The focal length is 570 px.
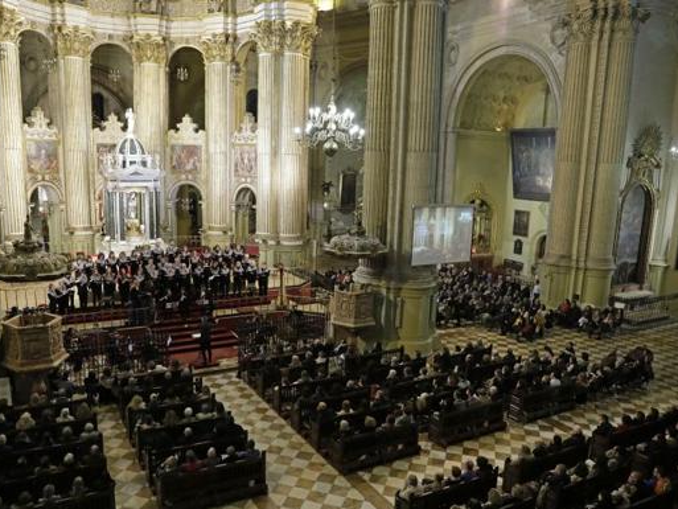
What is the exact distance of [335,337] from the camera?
1571cm

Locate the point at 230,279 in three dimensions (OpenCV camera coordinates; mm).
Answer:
(-3917, 905, 20335)

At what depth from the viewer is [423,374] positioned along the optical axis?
1316cm

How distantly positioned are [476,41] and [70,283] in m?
18.4

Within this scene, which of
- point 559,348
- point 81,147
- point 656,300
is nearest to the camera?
point 559,348

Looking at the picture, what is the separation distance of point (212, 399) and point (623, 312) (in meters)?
14.9

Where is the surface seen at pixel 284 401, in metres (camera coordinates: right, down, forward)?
(-1.19, 3.20, 12.36)

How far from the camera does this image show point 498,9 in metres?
22.8

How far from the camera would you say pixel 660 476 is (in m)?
8.69

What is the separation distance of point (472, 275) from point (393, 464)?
48.0 feet

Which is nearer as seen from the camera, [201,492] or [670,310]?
[201,492]

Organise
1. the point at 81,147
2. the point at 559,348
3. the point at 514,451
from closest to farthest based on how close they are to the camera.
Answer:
the point at 514,451 < the point at 559,348 < the point at 81,147

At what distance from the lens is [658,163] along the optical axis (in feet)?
69.9

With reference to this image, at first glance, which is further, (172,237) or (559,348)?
(172,237)

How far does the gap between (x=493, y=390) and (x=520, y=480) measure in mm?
2945

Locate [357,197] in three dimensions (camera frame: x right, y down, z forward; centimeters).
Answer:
(103, -322, 3231)

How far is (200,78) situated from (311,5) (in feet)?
31.2

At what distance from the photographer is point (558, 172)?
20.6 m

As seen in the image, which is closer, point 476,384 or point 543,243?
point 476,384

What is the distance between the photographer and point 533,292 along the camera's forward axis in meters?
21.7

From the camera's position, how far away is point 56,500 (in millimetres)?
7432

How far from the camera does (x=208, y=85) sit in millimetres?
26994

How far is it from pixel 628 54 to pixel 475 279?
31.8 feet
